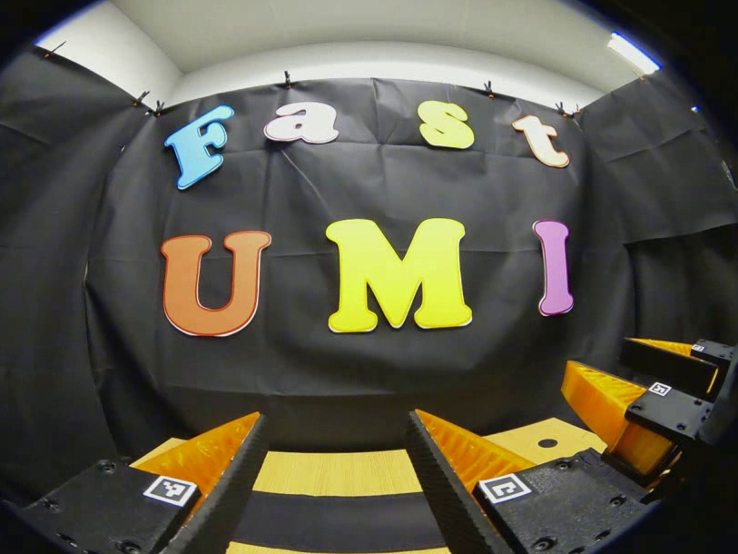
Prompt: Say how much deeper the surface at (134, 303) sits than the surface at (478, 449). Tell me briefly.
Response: The surface at (134, 303) is farther by 538 mm.

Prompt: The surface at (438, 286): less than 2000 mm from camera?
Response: yes

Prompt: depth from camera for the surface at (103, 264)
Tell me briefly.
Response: I'd estimate 632 mm.

